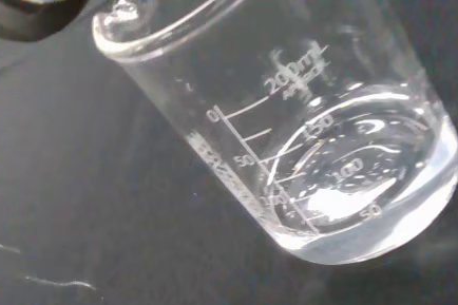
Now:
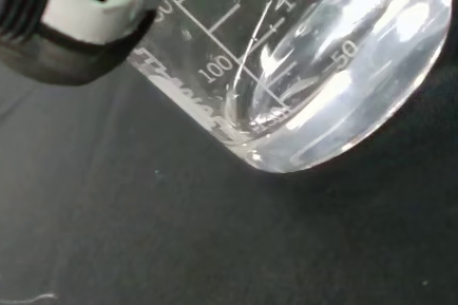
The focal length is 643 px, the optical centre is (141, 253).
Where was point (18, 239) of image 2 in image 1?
[37, 218]
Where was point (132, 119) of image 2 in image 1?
[163, 133]
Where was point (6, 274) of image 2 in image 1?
[28, 252]
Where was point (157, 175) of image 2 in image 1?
[197, 199]
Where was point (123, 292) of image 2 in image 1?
[169, 300]
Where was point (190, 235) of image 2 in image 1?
[236, 265]
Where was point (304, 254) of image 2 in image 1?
out of view
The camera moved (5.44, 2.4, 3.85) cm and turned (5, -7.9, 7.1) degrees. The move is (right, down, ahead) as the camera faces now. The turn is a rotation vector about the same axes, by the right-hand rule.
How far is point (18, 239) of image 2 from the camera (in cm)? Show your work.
In image 1: (37, 218)
Lens distortion: small
Corrected for the turn = (37, 218) rotated by (-5, 7.9, -7.1) degrees = (126, 282)
Shift in x = 126 - 18 = 108 px
Pixels from centre = 126 - 141 = -15 px
Depth = (focal length * move right - pixels from centre * move ahead) / shift = (643 * 5.44 - (-15) * 3.85) / 108 = (3497.92 - (-57.75)) / 108 = 3555.67 / 108 = 32.9 cm
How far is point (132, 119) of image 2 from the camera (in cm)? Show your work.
In image 1: (163, 133)
Lens distortion: small
Corrected for the turn = (163, 133) rotated by (-5, 7.9, -7.1) degrees = (240, 182)
Shift in x = 240 - 132 = 108 px
Pixels from centre = 240 - 141 = 99 px
Depth = (focal length * move right - pixels from centre * move ahead) / shift = (643 * 5.44 - 99 * 3.85) / 108 = (3497.92 - 381.15) / 108 = 3116.77 / 108 = 28.9 cm
